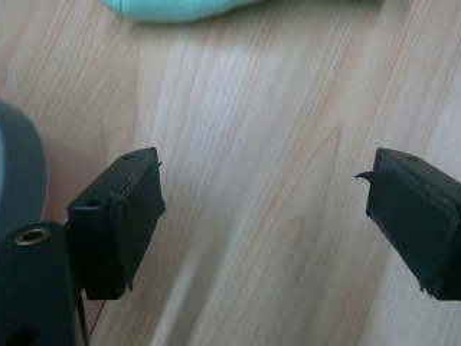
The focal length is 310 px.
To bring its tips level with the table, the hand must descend 4.7 centimeters.
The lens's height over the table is 15.8 centimeters.
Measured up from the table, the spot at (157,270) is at 0.0 centimeters.
